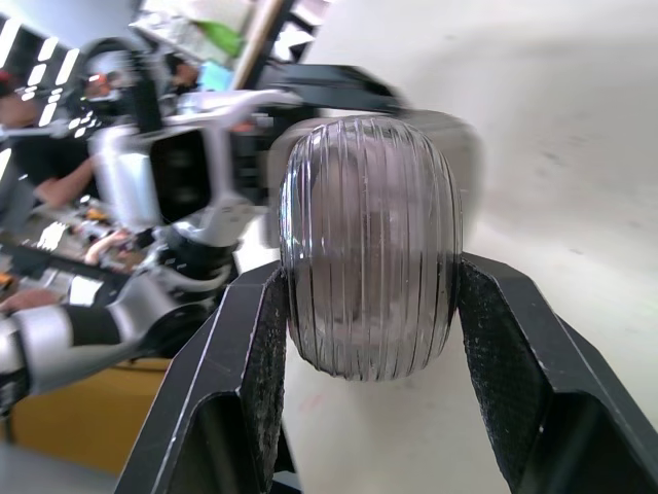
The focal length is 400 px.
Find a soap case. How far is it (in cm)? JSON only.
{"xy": [370, 247], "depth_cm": 8.4}
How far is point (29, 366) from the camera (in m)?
0.290
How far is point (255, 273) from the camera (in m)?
0.086
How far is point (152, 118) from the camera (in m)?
0.183
